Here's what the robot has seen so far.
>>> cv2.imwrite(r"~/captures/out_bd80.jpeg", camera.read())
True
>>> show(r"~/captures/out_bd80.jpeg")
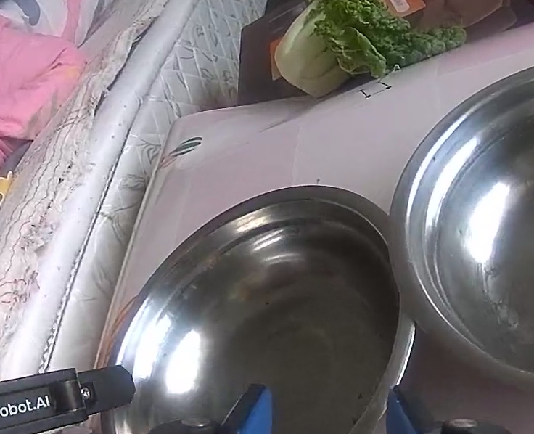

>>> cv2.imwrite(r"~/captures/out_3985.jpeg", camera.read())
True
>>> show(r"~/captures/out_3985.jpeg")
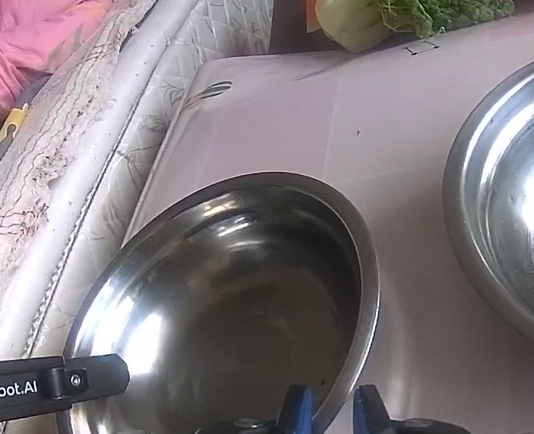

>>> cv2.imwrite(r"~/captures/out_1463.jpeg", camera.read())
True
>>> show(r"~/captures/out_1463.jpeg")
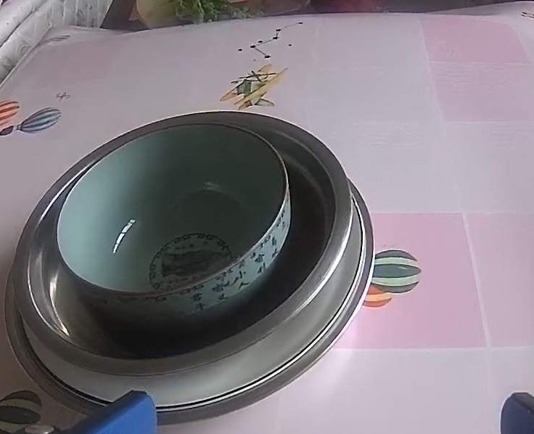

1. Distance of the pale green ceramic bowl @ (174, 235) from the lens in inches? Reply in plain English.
Looking through the camera, the pale green ceramic bowl @ (174, 235) is about 12.0 in away.
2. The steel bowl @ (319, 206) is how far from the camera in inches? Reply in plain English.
The distance from the camera to the steel bowl @ (319, 206) is 10.3 in.
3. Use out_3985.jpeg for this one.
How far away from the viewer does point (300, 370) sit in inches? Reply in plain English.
The camera is separated from point (300, 370) by 7.8 in.
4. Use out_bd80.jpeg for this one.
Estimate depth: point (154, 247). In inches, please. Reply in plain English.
Point (154, 247) lies at roughly 16.4 in from the camera.
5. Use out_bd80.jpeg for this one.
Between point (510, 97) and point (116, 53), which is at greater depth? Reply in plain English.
Of point (510, 97) and point (116, 53), the one with the larger depth is point (116, 53).
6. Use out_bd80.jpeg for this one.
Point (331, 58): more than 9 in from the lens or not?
Yes
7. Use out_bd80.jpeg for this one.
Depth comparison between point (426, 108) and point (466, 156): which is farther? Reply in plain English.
Of point (426, 108) and point (466, 156), the more remote from the camera is point (426, 108).
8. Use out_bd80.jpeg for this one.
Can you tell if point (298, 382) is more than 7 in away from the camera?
Yes
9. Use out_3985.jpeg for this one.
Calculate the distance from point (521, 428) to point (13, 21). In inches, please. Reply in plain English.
In the real scene, point (521, 428) and point (13, 21) are separated by 30.0 in, point to point.
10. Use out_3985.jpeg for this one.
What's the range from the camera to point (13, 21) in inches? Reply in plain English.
The picture puts point (13, 21) at a depth of 26.5 in.
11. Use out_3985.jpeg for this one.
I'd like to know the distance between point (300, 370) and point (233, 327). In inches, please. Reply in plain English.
Measured point to point, point (300, 370) and point (233, 327) are 1.6 in apart.
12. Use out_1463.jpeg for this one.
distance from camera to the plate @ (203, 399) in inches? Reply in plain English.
The camera sees the plate @ (203, 399) at a depth of 8.3 in.
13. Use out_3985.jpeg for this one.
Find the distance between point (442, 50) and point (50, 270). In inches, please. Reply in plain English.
Point (442, 50) and point (50, 270) are 13.9 in apart.
